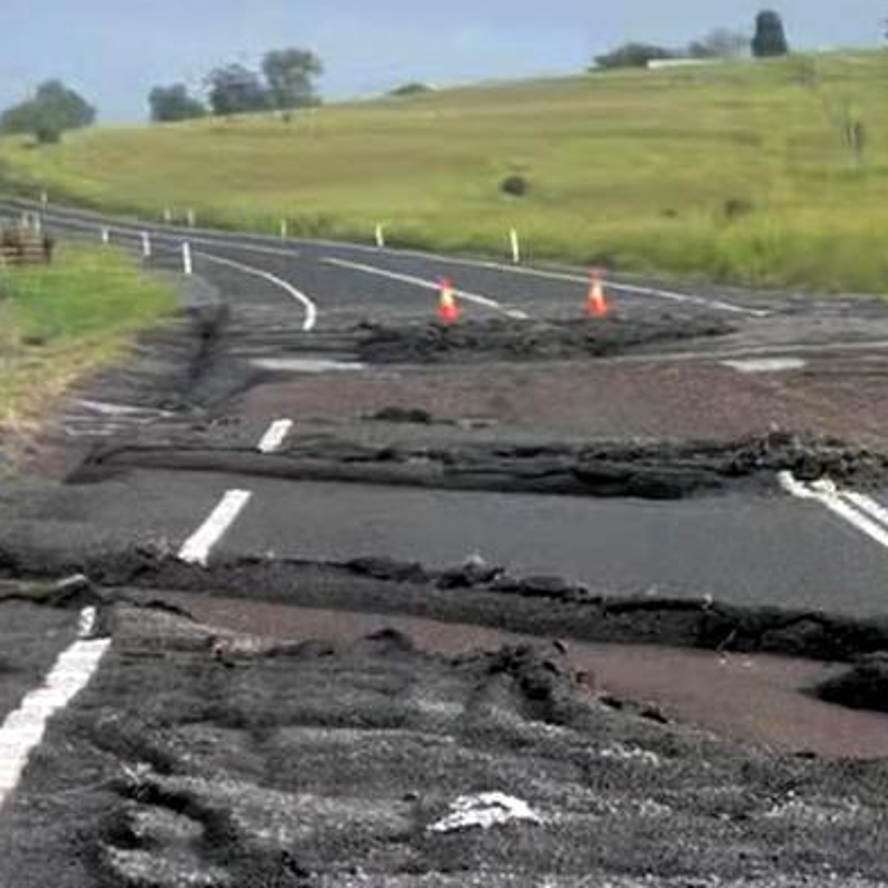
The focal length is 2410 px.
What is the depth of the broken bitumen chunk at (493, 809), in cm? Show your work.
Opposite edges: (427, 827), (544, 817)
Actual size: about 32.9 cm
Size in pixels = sqrt((544 - 427)^2 + (827 - 817)^2) = 117 px
Depth = focal length * actual size / size in pixels = 2410 * 32.9 / 117 = 677.7 cm
